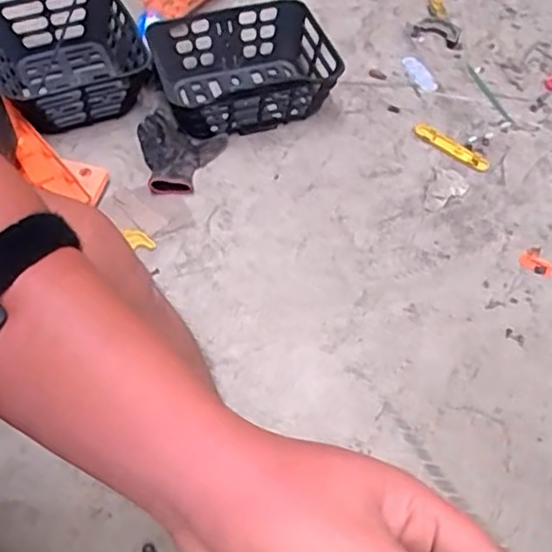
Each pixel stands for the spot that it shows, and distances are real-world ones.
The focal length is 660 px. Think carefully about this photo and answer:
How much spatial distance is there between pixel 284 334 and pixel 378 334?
0.136 m

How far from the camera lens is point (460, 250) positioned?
1039 mm

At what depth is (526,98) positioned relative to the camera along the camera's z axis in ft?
4.127

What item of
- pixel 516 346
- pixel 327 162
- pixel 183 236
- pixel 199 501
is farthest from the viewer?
pixel 327 162

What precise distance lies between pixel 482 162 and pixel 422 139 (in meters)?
0.111

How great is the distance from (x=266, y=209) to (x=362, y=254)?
0.569 feet

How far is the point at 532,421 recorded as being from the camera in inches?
34.62

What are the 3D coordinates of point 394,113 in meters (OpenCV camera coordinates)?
(0.217, -0.298, 1.210)

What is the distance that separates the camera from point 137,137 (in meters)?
1.151

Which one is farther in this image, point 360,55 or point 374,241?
point 360,55

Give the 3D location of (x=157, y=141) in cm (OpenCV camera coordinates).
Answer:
(-20.3, -23.2, 112.8)

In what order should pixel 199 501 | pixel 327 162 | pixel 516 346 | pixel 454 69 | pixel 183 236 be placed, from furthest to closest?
1. pixel 454 69
2. pixel 327 162
3. pixel 183 236
4. pixel 516 346
5. pixel 199 501

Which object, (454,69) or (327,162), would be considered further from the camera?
(454,69)

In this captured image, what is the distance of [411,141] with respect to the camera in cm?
117.3

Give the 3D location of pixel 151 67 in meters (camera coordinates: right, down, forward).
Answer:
(-0.226, -0.379, 1.195)

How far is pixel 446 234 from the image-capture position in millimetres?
1056

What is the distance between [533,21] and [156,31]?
2.541ft

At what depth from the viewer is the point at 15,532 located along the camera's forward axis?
0.776m

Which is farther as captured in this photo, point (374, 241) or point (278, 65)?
point (278, 65)

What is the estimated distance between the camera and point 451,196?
110.5 centimetres

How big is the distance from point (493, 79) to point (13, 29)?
927 millimetres

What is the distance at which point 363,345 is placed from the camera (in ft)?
3.107

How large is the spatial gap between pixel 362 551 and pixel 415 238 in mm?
859
